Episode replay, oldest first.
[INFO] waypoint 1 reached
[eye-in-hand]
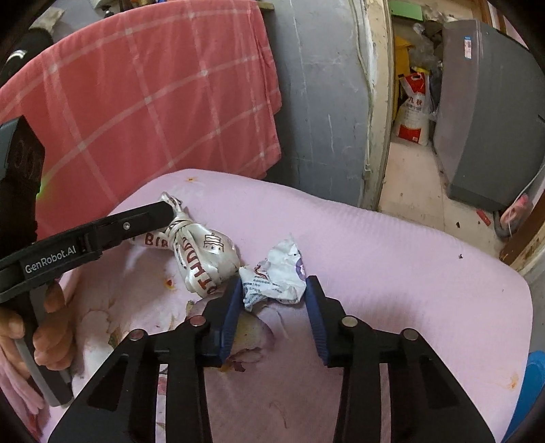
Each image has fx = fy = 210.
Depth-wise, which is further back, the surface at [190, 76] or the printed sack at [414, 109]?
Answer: The printed sack at [414, 109]
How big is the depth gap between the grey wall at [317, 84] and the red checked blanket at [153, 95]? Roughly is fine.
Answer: 20 centimeters
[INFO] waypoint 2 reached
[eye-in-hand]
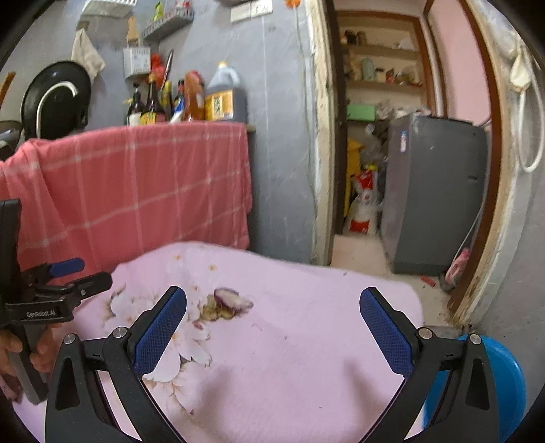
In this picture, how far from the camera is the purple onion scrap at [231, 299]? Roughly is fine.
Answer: 24 centimeters
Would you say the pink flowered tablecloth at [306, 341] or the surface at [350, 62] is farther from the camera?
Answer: The surface at [350, 62]
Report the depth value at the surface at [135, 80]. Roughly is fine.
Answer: 61 centimeters
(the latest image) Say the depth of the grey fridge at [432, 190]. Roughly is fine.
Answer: 77 centimeters
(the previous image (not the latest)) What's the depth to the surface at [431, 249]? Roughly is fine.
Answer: 11 centimeters
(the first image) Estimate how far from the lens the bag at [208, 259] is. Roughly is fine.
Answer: 12 centimeters
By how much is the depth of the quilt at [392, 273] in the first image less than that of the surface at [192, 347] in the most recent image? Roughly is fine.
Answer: 6 centimeters
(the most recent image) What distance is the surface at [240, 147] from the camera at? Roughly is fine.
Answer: 58 centimeters
